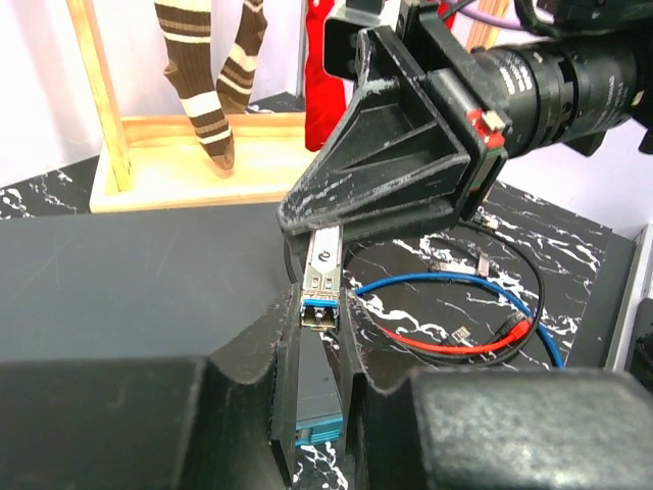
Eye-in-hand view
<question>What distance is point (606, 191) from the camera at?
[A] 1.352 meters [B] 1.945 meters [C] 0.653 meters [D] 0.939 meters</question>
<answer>[C] 0.653 meters</answer>
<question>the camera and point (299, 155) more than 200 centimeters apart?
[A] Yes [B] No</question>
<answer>[B] No</answer>
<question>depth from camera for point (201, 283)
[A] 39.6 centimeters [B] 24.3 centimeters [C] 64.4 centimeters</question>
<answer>[A] 39.6 centimeters</answer>
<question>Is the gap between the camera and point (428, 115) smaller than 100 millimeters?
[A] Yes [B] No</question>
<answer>[B] No</answer>
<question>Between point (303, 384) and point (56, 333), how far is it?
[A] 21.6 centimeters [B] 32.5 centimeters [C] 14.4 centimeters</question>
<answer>[A] 21.6 centimeters</answer>
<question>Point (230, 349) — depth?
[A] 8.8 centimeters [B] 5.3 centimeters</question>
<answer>[A] 8.8 centimeters</answer>
